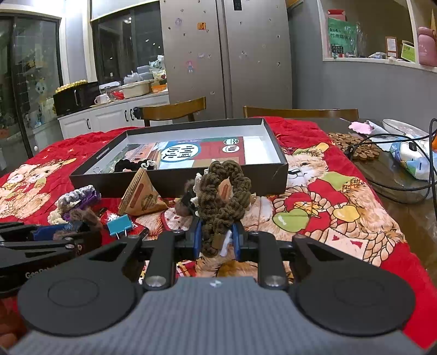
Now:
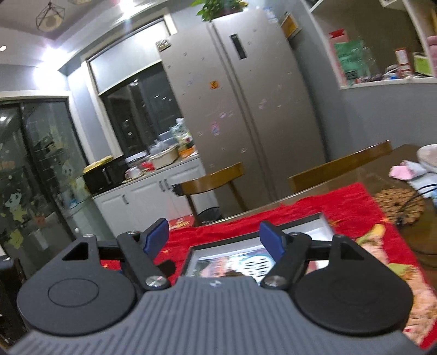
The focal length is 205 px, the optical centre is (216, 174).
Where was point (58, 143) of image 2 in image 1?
[38, 61]
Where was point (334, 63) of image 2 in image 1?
[324, 36]
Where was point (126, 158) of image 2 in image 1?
[100, 85]
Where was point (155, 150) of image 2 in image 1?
[128, 79]
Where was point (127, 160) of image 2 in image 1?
[100, 87]
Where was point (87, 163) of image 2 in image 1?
[61, 84]
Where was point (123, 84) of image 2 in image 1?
[117, 15]
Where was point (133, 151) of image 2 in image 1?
[108, 81]
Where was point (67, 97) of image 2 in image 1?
[60, 18]
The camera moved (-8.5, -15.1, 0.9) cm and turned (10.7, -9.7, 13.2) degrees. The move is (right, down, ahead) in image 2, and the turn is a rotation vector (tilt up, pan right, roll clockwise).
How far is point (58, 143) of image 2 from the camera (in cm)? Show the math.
Same point in image 1: (38, 61)
Lens distortion: too large to triangulate
Depth by eye: about 181.3 cm
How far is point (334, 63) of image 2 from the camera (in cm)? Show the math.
Same point in image 1: (324, 36)
Lens distortion: too large to triangulate
Depth by eye: about 93.4 cm
